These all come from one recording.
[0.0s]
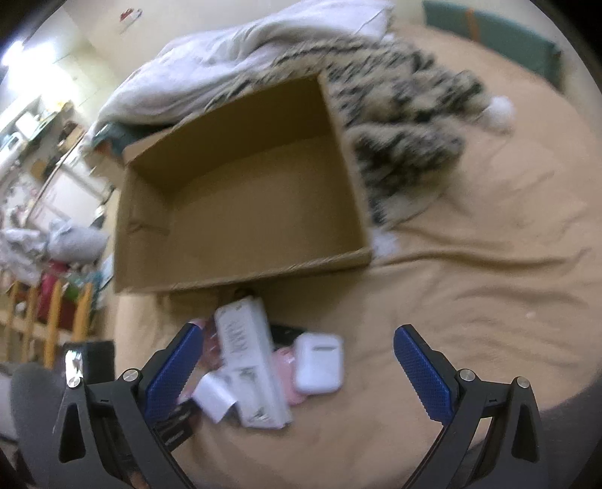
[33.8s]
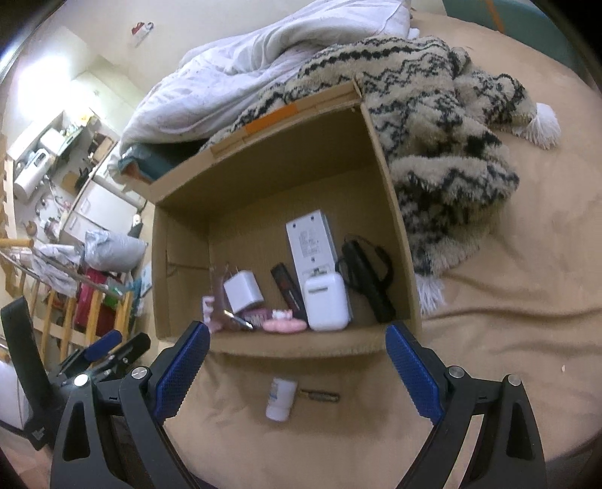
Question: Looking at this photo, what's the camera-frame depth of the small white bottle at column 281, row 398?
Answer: 21.0 centimetres

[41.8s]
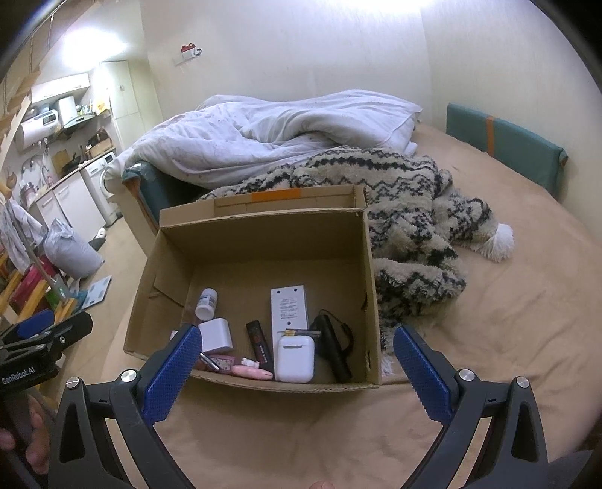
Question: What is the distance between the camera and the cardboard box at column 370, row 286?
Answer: 20.9 centimetres

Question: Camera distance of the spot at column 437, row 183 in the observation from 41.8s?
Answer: 40.7 centimetres

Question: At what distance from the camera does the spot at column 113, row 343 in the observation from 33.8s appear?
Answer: 19.6 centimetres

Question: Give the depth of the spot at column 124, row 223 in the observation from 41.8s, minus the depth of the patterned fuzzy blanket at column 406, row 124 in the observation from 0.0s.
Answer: 179.3 centimetres

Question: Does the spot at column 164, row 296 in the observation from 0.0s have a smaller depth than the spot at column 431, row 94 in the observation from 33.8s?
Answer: no

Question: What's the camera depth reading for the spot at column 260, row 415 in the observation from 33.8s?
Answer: 22.8 centimetres

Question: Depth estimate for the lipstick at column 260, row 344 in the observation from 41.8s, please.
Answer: 28.0 centimetres

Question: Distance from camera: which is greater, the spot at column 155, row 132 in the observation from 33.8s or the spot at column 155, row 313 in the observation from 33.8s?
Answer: the spot at column 155, row 132 in the observation from 33.8s

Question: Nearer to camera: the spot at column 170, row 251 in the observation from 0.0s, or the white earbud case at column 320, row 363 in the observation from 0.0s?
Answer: the white earbud case at column 320, row 363 in the observation from 0.0s

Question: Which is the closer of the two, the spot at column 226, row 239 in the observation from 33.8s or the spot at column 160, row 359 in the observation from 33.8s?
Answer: the spot at column 160, row 359 in the observation from 33.8s

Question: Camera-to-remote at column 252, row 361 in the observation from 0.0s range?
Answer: 18.2 centimetres

